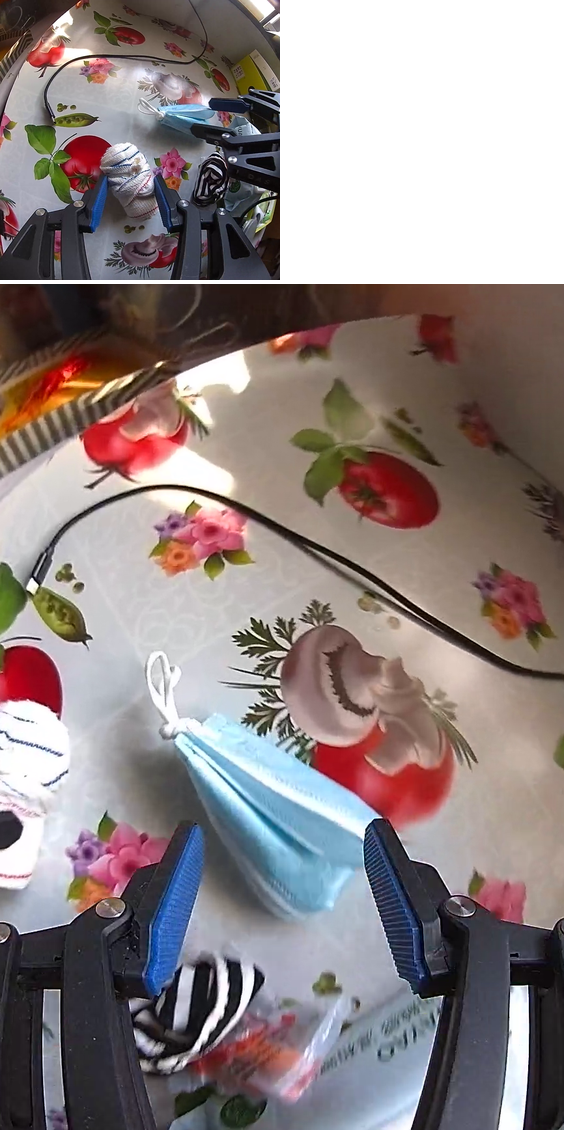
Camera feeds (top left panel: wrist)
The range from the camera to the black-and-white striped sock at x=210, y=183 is 15.5cm.
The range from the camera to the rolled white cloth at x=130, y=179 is 11.1cm.
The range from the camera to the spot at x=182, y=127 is 16.5cm.
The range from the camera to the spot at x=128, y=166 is 11.3cm.
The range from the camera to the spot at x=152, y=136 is 17.0cm.
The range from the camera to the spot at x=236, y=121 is 19.6cm.
